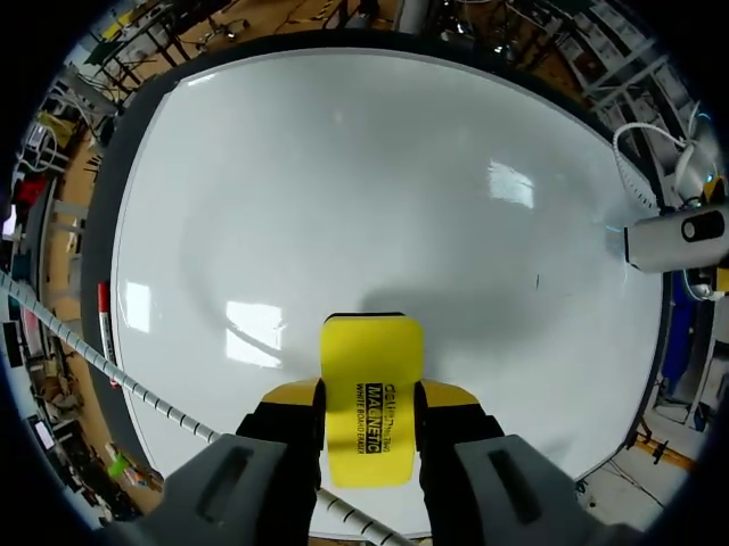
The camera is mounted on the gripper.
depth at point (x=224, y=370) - 16.3 cm
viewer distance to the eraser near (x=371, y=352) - 10.0 cm
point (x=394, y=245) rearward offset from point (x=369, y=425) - 7.4 cm
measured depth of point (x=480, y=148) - 17.4 cm
